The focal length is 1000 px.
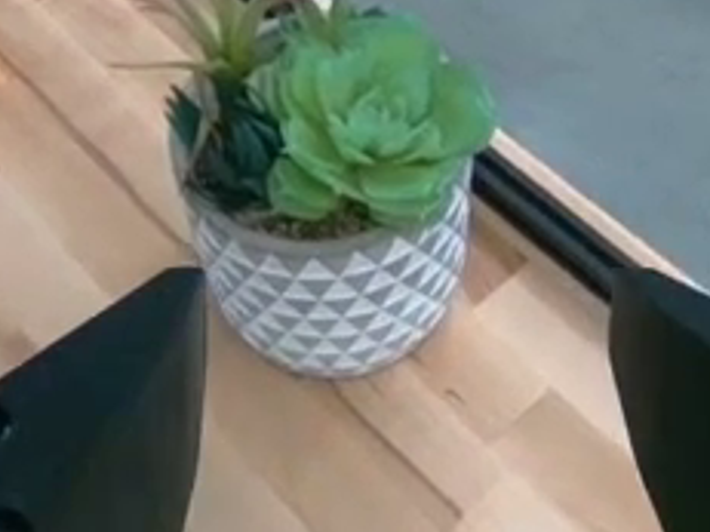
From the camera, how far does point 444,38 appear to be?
1.73 metres

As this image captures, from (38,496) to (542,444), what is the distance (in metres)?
0.44

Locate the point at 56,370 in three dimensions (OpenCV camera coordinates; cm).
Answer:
(-2.4, 0.8, 8.2)

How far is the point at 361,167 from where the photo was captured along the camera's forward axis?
387 millimetres

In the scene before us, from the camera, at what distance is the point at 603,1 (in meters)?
1.75

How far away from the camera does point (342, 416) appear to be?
1.627 feet

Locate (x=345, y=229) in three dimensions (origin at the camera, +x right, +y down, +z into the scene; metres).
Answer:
(-0.004, -0.015, 0.401)

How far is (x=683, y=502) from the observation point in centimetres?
9.4

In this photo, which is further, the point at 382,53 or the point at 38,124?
the point at 38,124

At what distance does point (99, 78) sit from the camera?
60.7 cm

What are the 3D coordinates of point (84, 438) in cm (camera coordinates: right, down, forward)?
(-1.9, 1.2, 7.1)

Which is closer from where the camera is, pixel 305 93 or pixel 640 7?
pixel 305 93

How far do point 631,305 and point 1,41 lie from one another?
59.8 centimetres

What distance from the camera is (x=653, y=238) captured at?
4.940ft

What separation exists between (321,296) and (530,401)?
0.13 metres

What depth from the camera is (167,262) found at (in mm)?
541

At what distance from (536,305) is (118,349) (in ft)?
1.47

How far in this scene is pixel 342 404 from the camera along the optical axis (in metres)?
0.50

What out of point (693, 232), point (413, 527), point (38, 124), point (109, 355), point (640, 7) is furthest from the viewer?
point (640, 7)

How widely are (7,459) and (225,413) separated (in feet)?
1.43

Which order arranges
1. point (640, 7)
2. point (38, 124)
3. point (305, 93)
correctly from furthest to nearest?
point (640, 7), point (38, 124), point (305, 93)

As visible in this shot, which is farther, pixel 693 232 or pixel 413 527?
pixel 693 232

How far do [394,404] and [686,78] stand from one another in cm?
133.2
